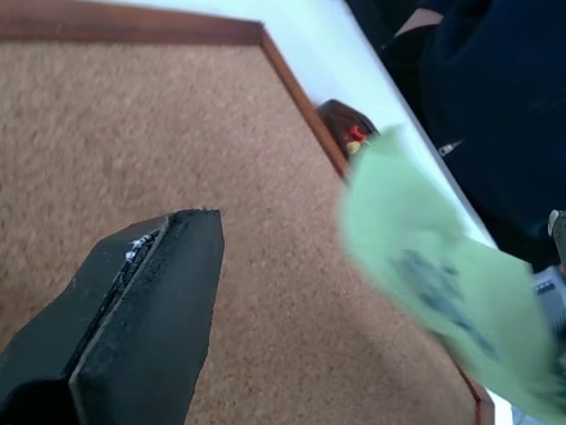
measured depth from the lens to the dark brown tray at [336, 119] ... 365 mm
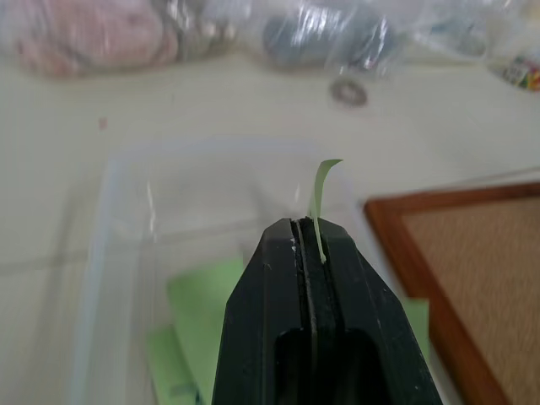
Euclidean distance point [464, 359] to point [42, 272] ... 281 mm
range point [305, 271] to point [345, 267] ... 8 mm
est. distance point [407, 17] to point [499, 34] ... 180 mm
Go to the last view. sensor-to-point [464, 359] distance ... 208 mm
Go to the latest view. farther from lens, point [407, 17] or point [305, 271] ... point [407, 17]
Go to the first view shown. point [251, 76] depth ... 301 mm
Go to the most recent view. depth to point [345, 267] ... 68 mm
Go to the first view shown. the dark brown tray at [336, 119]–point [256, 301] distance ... 197 mm
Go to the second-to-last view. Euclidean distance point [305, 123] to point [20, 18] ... 188 mm
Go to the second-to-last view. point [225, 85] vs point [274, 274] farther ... point [225, 85]
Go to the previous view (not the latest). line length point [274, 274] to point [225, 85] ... 109 mm
